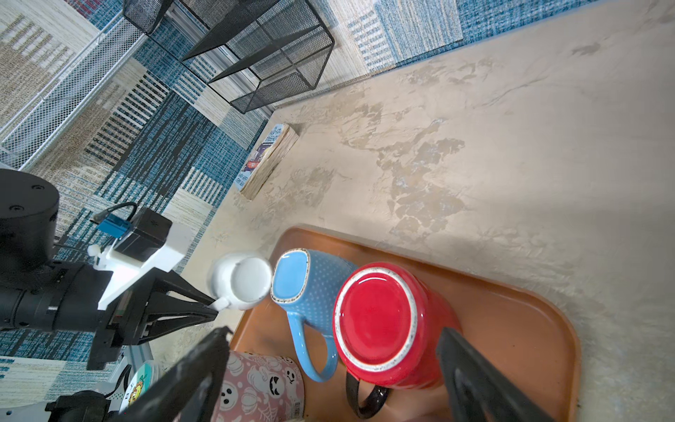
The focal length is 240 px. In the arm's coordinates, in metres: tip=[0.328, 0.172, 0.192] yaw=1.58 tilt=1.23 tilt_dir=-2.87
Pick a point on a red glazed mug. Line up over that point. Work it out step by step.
Red glazed mug: pixel (390, 315)
Spot straight below the gripper: (414, 367)
Offset right in the image: about -0.011 m
Offset up in the image: about 0.031 m
Image right, in the arm's axes = (cos(yaw), sin(yaw)) = (cos(1.58), sin(1.58)) = (-0.009, 1.000)
Image up, in the arm's axes = (-sin(yaw), cos(yaw)) = (-1.000, -0.009)
Move = offset right * image right + offset up * image up = -0.011 * (-0.009, 1.000) + 0.031 * (-1.000, -0.009) = (-0.031, -0.011) m
New position = tip + move = (0.328, 0.172) + (-0.031, -0.011) = (0.297, 0.161) m
Distance to move = sqrt((-0.031)^2 + (-0.011)^2) = 0.033 m
Lined up to begin with (within 0.02 m)? 0.033 >= 0.02, so no
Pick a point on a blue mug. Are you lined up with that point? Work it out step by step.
Blue mug: pixel (313, 274)
Spot straight below the gripper: (414, 367)
Offset right in the image: about -0.072 m
Offset up in the image: about 0.072 m
Image right, in the arm's axes = (cos(yaw), sin(yaw)) = (cos(1.58), sin(1.58)) = (-0.009, 1.000)
Image up, in the arm's axes = (-sin(yaw), cos(yaw)) = (-1.000, -0.009)
Move = offset right * image right + offset up * image up = -0.072 * (-0.009, 1.000) + 0.072 * (-1.000, -0.009) = (-0.071, -0.073) m
New position = tip + move = (0.328, 0.172) + (-0.071, -0.073) = (0.257, 0.099) m
Distance to move = sqrt((-0.071)^2 + (-0.073)^2) = 0.102 m
Lined up (within 0.02 m)? 0.102 >= 0.02, so no
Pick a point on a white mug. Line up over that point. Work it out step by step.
White mug: pixel (240, 274)
Spot straight below the gripper: (414, 367)
Offset right in the image: about -0.194 m
Offset up in the image: about 0.105 m
Image right, in the arm's axes = (cos(yaw), sin(yaw)) = (cos(1.58), sin(1.58)) = (-0.009, 1.000)
Image up, in the arm's axes = (-sin(yaw), cos(yaw)) = (-1.000, -0.009)
Move = offset right * image right + offset up * image up = -0.194 * (-0.009, 1.000) + 0.105 * (-1.000, -0.009) = (-0.103, -0.195) m
New position = tip + move = (0.328, 0.172) + (-0.103, -0.195) = (0.225, -0.023) m
Distance to move = sqrt((-0.103)^2 + (-0.195)^2) = 0.221 m
Lined up to begin with (within 0.02 m)? 0.221 >= 0.02, so no
